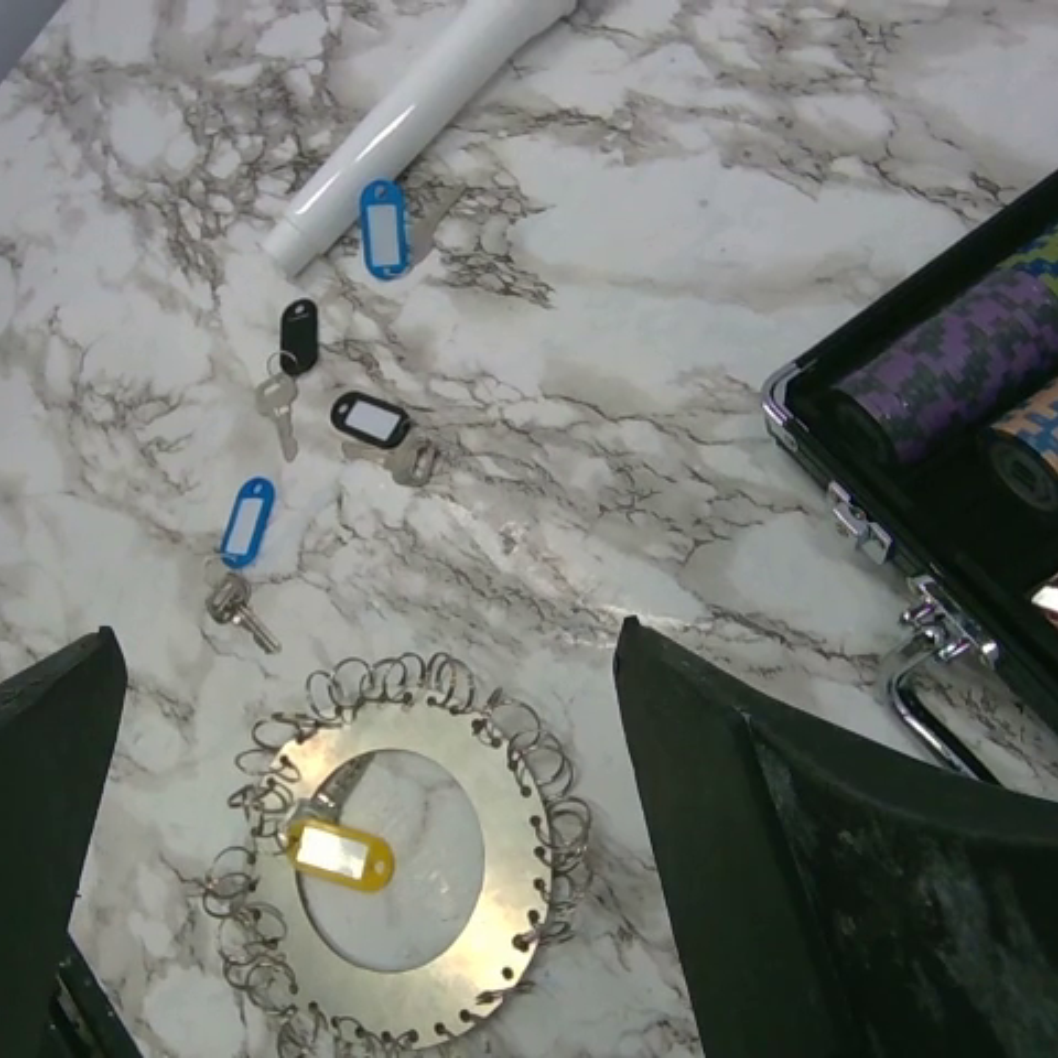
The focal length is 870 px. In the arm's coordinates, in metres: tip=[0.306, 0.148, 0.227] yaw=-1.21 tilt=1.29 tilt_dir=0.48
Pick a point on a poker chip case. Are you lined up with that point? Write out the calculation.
Poker chip case: pixel (929, 457)
Where the gripper would land if lowered straight down: (610, 780)
Gap right in the image ≈ 0.124 m
Gap up in the image ≈ 0.094 m
Image right, in the arm's axes = (cos(yaw), sin(yaw)) = (cos(-1.21), sin(-1.21)) = (0.353, -0.936)
Image up, in the arm's axes = (-sin(yaw), cos(yaw)) = (0.936, 0.353)
Move = gap right × image right + gap up × image up = 0.124 × (0.353, -0.936) + 0.094 × (0.936, 0.353) = (0.132, -0.083) m
New position = tip + move = (0.306, 0.148) + (0.132, -0.083) = (0.438, 0.065) m
Length of the move = √(0.132² + (-0.083)²) = 0.156 m
Lined up (within 0.02 m)? 0.156 ≥ 0.02, so no
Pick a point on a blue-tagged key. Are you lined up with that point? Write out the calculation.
Blue-tagged key: pixel (252, 508)
Where the gripper would land if lowered straight down: (610, 780)
Gap right in the image ≈ -0.166 m
Gap up in the image ≈ 0.144 m
Image right, in the arm's axes = (cos(yaw), sin(yaw)) = (cos(-1.21), sin(-1.21)) = (0.353, -0.936)
Image up, in the arm's axes = (-sin(yaw), cos(yaw)) = (0.936, 0.353)
Move = gap right × image right + gap up × image up = -0.166 × (0.353, -0.936) + 0.144 × (0.936, 0.353) = (0.076, 0.206) m
New position = tip + move = (0.306, 0.148) + (0.076, 0.206) = (0.382, 0.354) m
Length of the move = √(0.076² + 0.206²) = 0.220 m
Lined up (within 0.02 m)? 0.220 ≥ 0.02, so no
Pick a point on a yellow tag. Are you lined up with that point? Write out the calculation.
Yellow tag: pixel (349, 858)
Where the gripper would land if lowered straight down: (610, 780)
Gap right in the image ≈ -0.111 m
Gap up in the image ≈ -0.024 m
Image right, in the arm's axes = (cos(yaw), sin(yaw)) = (cos(-1.21), sin(-1.21)) = (0.353, -0.936)
Image up, in the arm's axes = (-sin(yaw), cos(yaw)) = (0.936, 0.353)
Move = gap right × image right + gap up × image up = -0.111 × (0.353, -0.936) + (-0.024) × (0.936, 0.353) = (-0.062, 0.095) m
New position = tip + move = (0.306, 0.148) + (-0.062, 0.095) = (0.244, 0.243) m
Length of the move = √((-0.062)² + 0.095²) = 0.113 m
Lined up (within 0.02 m)? 0.113 ≥ 0.02, so no
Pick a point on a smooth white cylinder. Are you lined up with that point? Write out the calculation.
Smooth white cylinder: pixel (488, 31)
Where the gripper would land if lowered straight down: (610, 780)
Gap right in the image ≈ -0.015 m
Gap up in the image ≈ 0.365 m
Image right, in the arm's axes = (cos(yaw), sin(yaw)) = (cos(-1.21), sin(-1.21)) = (0.353, -0.936)
Image up, in the arm's axes = (-sin(yaw), cos(yaw)) = (0.936, 0.353)
Move = gap right × image right + gap up × image up = -0.015 × (0.353, -0.936) + 0.365 × (0.936, 0.353) = (0.336, 0.143) m
New position = tip + move = (0.306, 0.148) + (0.336, 0.143) = (0.642, 0.291) m
Length of the move = √(0.336² + 0.143²) = 0.365 m
Lined up (within 0.02 m)? 0.365 ≥ 0.02, so no
